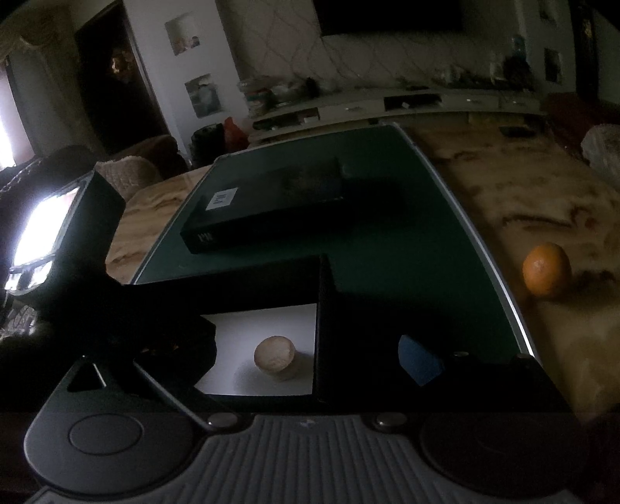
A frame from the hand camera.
Out of the spot at pixel (228, 341) and the spot at pixel (151, 103), the one further from the camera is the spot at pixel (151, 103).
Of the spot at pixel (251, 270) and the spot at pixel (530, 109), the more distant from the viewpoint is the spot at pixel (530, 109).
Measured from the camera, the spot at pixel (379, 49) is 5 ft away.
Of the spot at pixel (159, 142) and the spot at pixel (433, 225), the one with the larger depth is the spot at pixel (159, 142).
The distance of the spot at pixel (151, 103) from the spot at pixel (228, 341) is about 8 ft.
